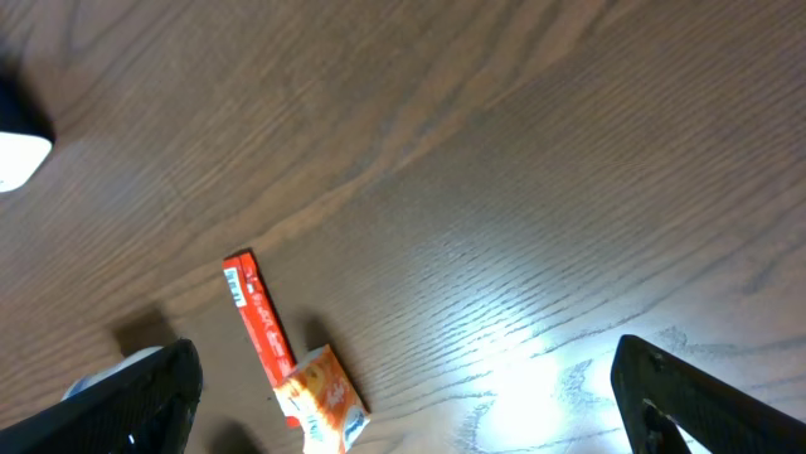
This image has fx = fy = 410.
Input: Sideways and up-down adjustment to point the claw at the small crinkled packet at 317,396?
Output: left by 6.0 cm, down by 16.5 cm
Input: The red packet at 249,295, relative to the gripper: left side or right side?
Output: left
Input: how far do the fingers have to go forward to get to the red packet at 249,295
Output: roughly 21.1 cm
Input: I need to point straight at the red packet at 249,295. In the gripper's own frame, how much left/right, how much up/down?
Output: left by 12.5 cm, down by 12.2 cm
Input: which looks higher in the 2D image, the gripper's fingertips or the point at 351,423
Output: the gripper's fingertips
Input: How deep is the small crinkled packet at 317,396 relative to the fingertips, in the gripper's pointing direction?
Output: roughly 14.6 cm
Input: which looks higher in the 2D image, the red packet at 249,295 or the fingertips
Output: the red packet at 249,295
